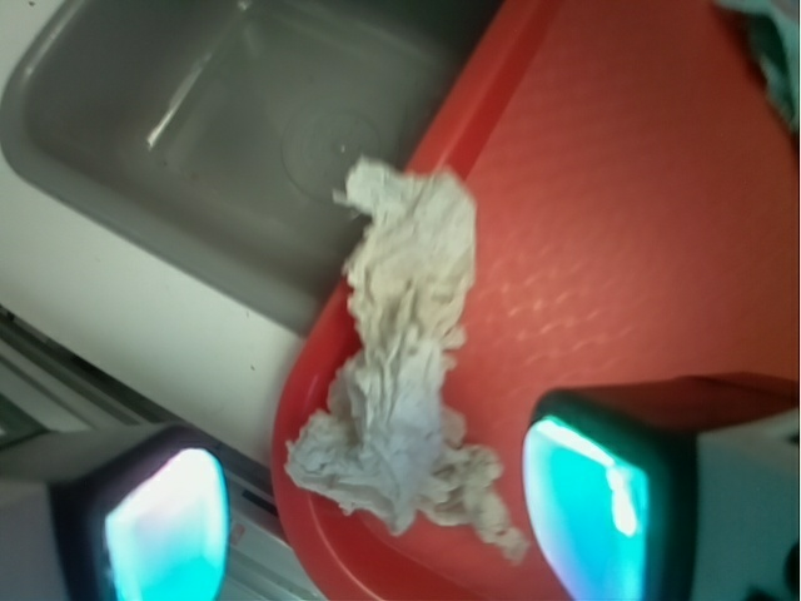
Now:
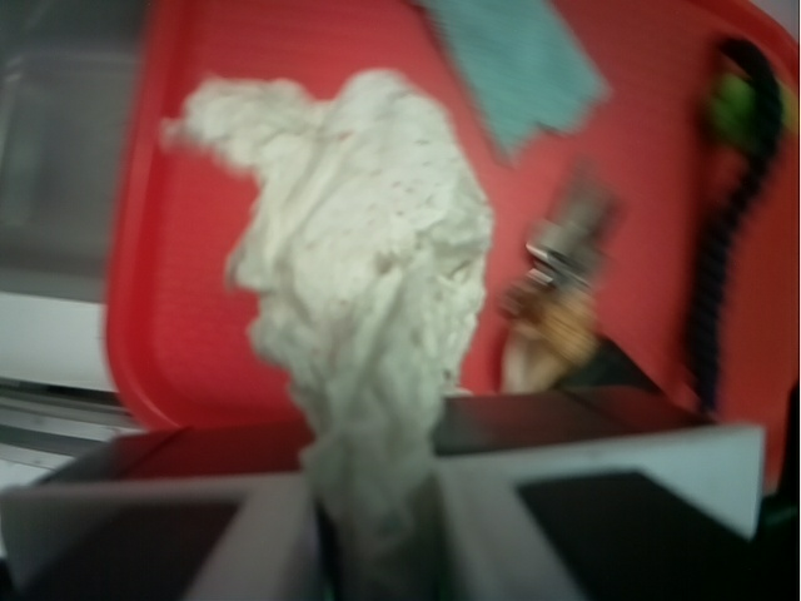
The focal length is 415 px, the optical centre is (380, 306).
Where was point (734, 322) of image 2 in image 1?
out of view
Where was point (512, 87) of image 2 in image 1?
out of view
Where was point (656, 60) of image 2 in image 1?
out of view
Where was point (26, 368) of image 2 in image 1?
[136, 374]
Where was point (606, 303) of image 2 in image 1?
out of view
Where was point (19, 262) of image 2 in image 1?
[194, 230]
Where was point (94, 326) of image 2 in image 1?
[260, 358]
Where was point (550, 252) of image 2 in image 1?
out of view
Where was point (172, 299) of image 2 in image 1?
hidden
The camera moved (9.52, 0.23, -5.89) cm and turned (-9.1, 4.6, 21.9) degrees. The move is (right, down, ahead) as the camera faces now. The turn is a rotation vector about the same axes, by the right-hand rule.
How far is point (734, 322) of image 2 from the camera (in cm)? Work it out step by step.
In image 1: out of view, so can't triangulate
Depth by eye ≈ 21.4 cm
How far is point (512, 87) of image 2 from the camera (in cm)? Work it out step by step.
In image 1: out of view, so can't triangulate
Depth by eye ≈ 19.3 cm
